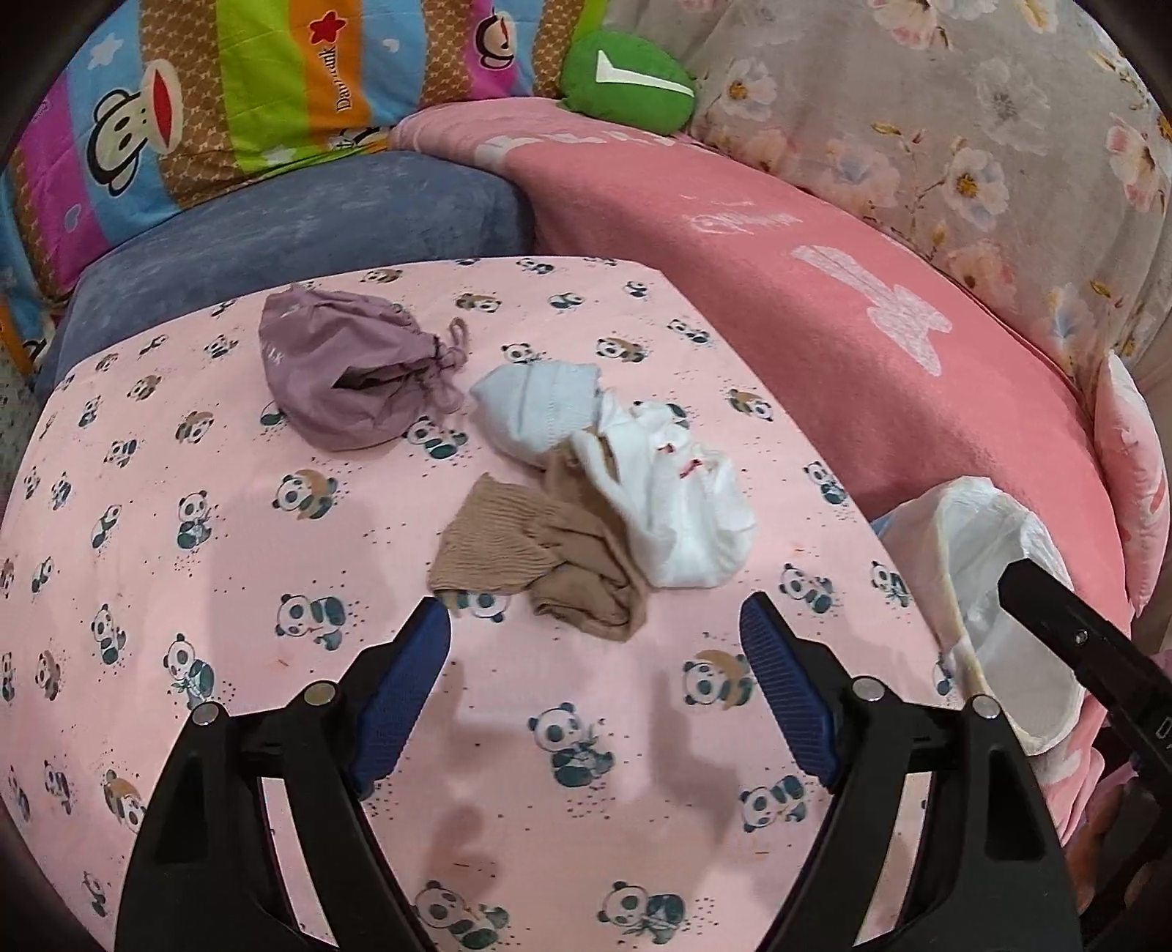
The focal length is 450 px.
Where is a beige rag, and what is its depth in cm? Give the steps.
Pixel: (510, 540)
Opposite edges: (446, 528), (644, 584)
Apparent size = sqrt((644 - 446)^2 + (584 - 528)^2) = 206 px
True size ≈ 9.0 cm
Depth = focal length * true size / apparent size = 450 * 9.0 / 206 = 19.7 cm
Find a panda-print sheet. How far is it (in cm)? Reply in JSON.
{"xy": [579, 791], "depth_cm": 14.2}
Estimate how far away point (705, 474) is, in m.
0.228
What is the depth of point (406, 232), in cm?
48.0
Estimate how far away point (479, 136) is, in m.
0.573
